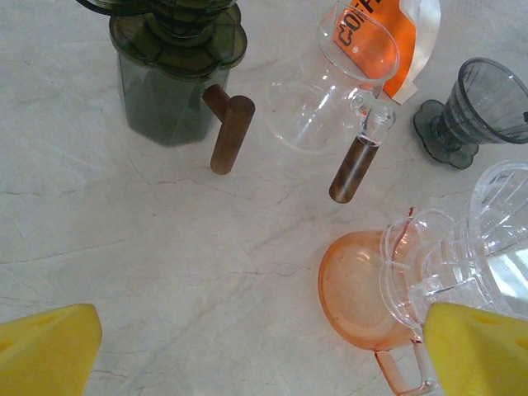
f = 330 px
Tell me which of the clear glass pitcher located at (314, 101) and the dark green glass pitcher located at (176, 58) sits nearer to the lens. Pretty sure it's the dark green glass pitcher.
